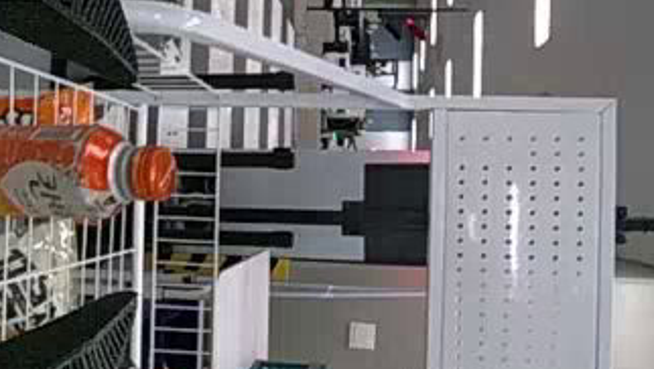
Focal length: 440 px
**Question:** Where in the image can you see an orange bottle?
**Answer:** x=49, y=169

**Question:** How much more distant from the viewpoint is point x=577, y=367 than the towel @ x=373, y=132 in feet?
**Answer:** No towel in view, so I can't say.

